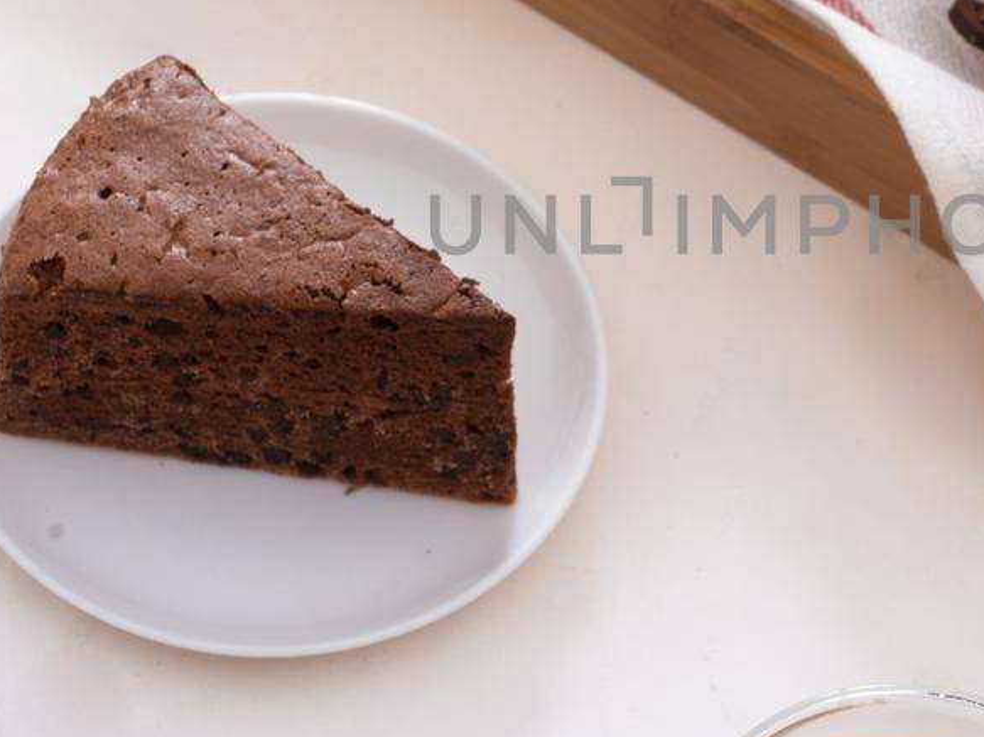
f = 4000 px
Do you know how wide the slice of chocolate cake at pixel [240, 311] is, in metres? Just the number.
0.070
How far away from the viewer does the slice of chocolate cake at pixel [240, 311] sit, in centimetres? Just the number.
86.2
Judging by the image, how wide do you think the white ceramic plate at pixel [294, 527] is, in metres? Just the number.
0.137
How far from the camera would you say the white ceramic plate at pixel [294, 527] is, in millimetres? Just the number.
874
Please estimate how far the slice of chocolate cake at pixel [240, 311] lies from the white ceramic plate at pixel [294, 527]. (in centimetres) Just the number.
5.0
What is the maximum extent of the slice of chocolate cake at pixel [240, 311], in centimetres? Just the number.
11.6
